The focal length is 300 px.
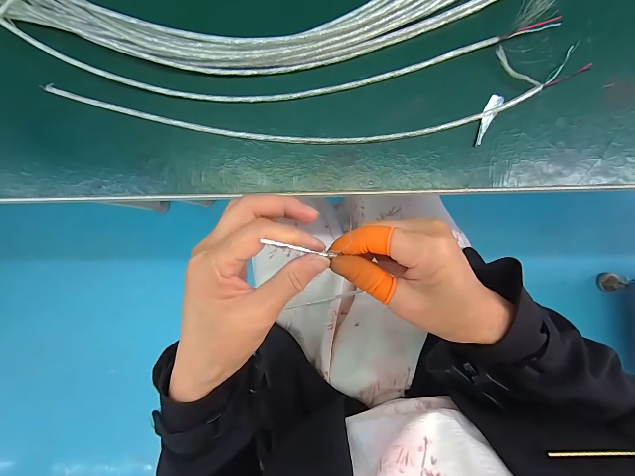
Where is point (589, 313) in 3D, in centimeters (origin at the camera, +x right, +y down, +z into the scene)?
(91.4, 25.2, 99.0)

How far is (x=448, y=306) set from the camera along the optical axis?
0.188m

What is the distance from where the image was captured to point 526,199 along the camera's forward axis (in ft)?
3.655

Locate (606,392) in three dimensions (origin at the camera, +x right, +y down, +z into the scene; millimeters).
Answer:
(219, 116, 223)

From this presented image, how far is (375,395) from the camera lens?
32.9cm

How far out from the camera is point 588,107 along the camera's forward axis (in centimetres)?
24.4

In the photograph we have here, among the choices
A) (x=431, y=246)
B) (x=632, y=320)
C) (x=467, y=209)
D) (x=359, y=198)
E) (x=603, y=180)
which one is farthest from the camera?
(x=467, y=209)

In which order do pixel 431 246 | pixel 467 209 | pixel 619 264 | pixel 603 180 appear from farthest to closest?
pixel 467 209 → pixel 619 264 → pixel 603 180 → pixel 431 246

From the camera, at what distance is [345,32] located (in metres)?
0.247

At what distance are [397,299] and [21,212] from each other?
1.830 metres

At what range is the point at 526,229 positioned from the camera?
112.2 cm

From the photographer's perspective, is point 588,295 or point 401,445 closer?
point 401,445

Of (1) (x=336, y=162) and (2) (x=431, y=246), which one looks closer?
(2) (x=431, y=246)

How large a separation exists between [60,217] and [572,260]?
220.9 centimetres

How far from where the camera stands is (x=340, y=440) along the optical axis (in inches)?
9.07

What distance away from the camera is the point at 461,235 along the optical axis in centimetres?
44.7

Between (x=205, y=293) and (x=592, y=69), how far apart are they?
1.136 ft

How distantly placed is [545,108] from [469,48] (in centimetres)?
8.2

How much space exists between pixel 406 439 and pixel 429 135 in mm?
232

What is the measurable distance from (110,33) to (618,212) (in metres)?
1.376

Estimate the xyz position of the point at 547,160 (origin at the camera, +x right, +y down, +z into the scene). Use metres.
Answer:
(0.194, -0.065, 0.247)

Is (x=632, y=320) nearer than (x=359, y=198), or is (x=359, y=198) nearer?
(x=359, y=198)

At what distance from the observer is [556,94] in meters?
0.245
